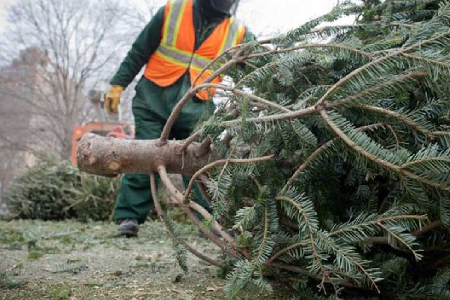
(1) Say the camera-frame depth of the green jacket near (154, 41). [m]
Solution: roughly 3.534 m
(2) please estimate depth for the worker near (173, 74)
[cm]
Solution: roughly 347.4 cm
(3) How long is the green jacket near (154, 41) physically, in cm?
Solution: roughly 87.1 cm
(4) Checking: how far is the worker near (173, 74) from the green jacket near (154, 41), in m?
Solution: roughly 0.273 m
